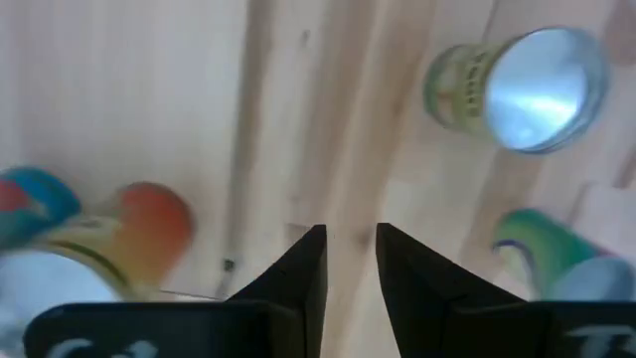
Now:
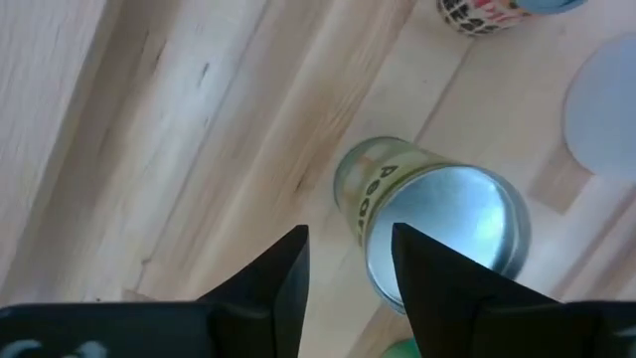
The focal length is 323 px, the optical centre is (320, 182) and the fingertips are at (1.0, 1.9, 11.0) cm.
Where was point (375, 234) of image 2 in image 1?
[493, 99]
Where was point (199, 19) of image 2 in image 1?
out of view
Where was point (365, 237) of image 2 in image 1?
[480, 107]
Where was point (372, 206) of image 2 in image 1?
[479, 83]
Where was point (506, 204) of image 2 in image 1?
[584, 51]
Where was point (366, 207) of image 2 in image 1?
[473, 86]
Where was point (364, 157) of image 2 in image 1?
[450, 61]
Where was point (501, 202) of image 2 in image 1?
[579, 50]
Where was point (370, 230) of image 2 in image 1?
[485, 99]
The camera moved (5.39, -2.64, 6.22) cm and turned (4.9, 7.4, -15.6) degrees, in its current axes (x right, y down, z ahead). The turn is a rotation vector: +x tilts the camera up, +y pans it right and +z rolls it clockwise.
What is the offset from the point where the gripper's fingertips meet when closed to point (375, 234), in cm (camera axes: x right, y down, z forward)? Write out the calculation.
Match in image 1: (493, 99)
Lens distortion: small
With the camera's turn undone = (493, 99) rotated by (-4.9, -7.4, 15.6) degrees = (452, 172)
Disparity in x = 452 - 375 = 77 px
Pixels from centre = 452 - 320 = 132 px
Depth = (focal length * move right - pixels from centre * move ahead) / disparity = (323 * 5.39 - 132 * 6.22) / 77 = (1740.97 - 821.04) / 77 = 919.93 / 77 = 11.9 cm
Right of the camera = (x - centre x) * depth / focal length = (375 - 320) * 11.9 / 323 = 2.0 cm
Down from the camera = (y - centre y) * depth / focal length = (234 - 182) * 11.9 / 323 = 1.9 cm
From the fingertips = (right, down, depth) - fingertips = (2.0, 1.9, 11.9) - (1.0, 1.9, 11.0) = (1.0, 0.0, 0.9) cm
If I closed now, would that point be between the fingertips? maybe
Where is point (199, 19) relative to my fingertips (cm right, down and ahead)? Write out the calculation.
Match in image 1: out of view, so can't triangulate
Estimated depth: about 18.6 cm
Right of the camera: about -7.1 cm
Down from the camera: about -9.5 cm
From the fingertips = (right, down, depth) - fingertips = (-7.1, -9.5, 18.6) - (1.0, 1.9, 11.0) = (-8.1, -11.4, 7.6) cm
If I closed now, would that point be between the fingertips? no
